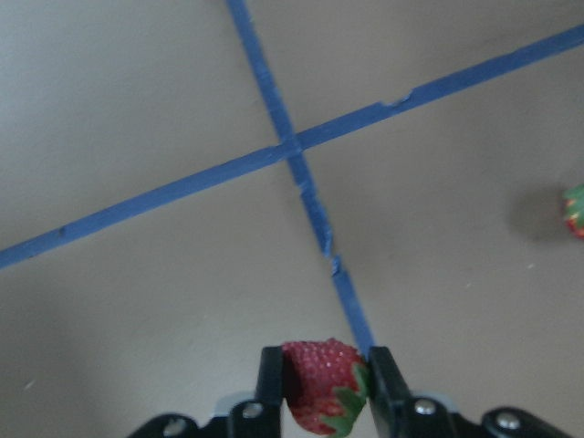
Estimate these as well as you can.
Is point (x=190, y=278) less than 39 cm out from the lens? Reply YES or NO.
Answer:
YES
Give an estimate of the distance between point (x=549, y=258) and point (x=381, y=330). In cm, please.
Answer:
9.5
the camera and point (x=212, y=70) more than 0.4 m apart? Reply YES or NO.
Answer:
NO
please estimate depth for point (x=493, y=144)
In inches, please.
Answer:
8.7
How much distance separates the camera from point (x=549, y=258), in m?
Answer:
0.221
